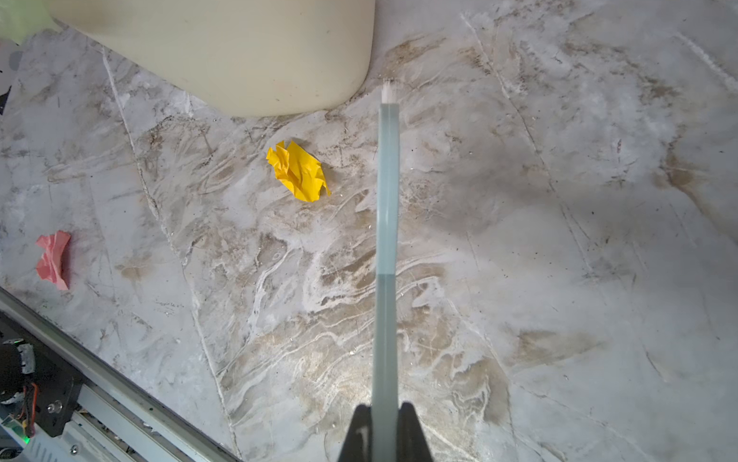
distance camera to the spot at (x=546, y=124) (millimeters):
245
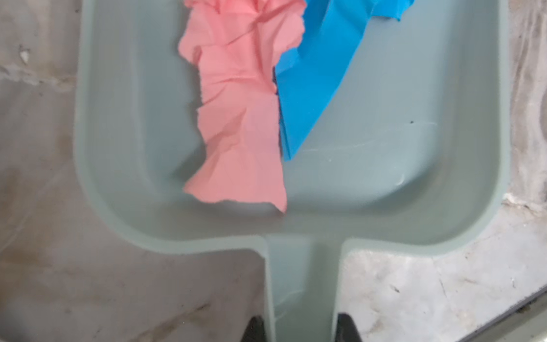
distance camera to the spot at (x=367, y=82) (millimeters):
114
